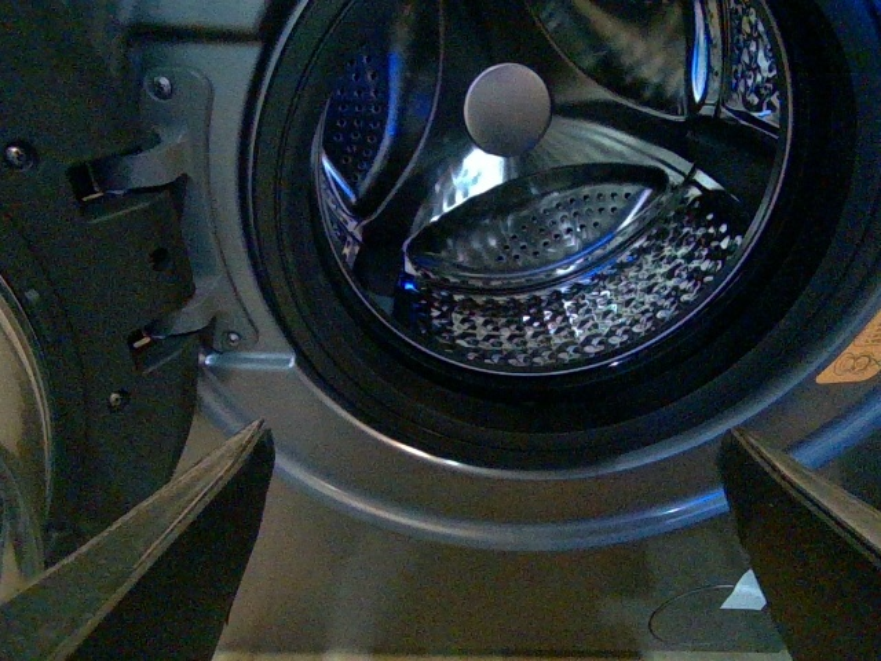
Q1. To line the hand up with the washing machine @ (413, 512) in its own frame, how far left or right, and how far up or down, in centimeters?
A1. You'd move 3.0 centimeters to the left and 26.4 centimeters down.

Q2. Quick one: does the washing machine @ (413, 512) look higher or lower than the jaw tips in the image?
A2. In the image, the washing machine @ (413, 512) appears lower than the jaw tips.

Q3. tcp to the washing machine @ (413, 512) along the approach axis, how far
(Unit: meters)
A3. Around 0.223 meters forward.

